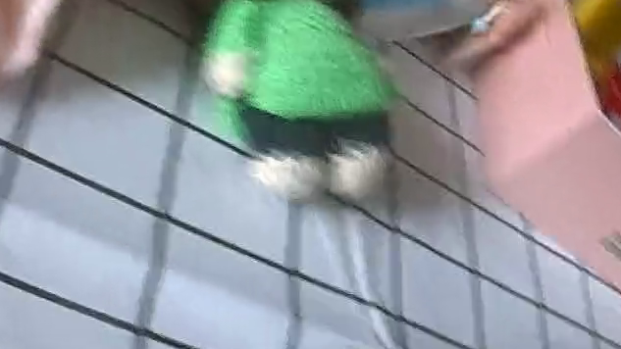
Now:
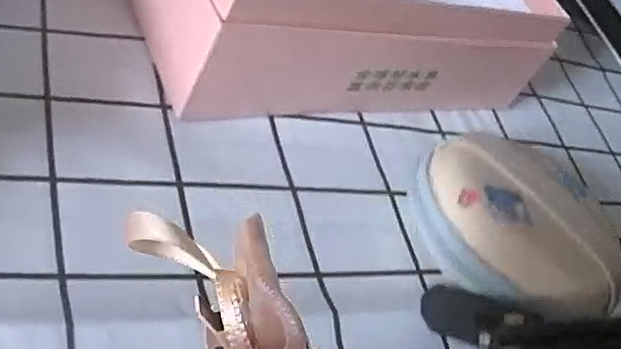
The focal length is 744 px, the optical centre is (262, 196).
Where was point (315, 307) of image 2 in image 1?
out of view
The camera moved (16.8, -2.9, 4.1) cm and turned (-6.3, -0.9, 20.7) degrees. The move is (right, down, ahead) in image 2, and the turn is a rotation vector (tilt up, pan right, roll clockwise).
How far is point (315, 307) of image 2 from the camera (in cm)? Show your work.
In image 1: out of view, so can't triangulate
Estimated depth: about 26.5 cm
